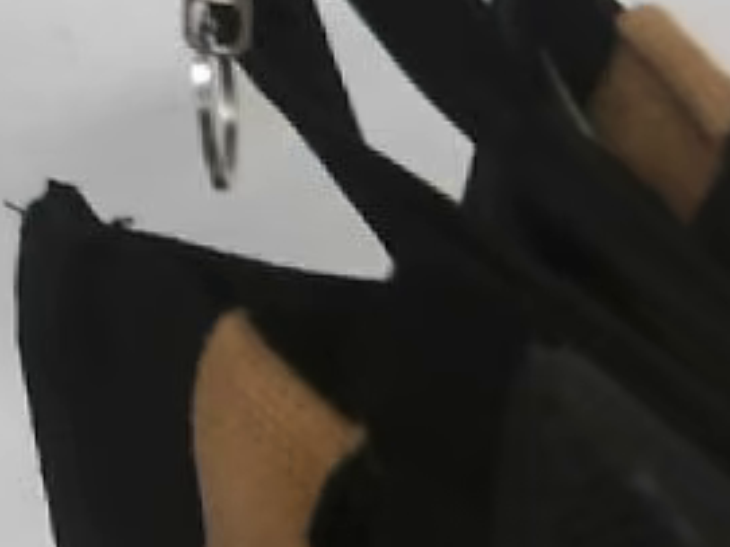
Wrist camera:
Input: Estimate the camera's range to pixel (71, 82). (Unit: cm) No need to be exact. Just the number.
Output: 41
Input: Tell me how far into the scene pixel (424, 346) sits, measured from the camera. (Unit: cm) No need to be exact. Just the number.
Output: 17
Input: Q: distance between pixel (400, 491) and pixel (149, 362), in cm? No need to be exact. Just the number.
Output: 4
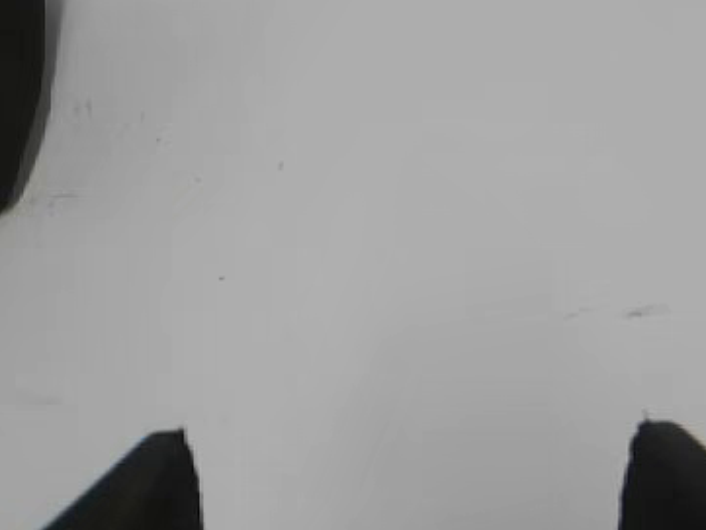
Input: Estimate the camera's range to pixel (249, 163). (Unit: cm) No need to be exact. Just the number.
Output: 40
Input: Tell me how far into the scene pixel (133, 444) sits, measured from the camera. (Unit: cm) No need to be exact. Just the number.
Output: 33
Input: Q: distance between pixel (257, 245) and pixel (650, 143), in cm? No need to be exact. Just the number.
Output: 17
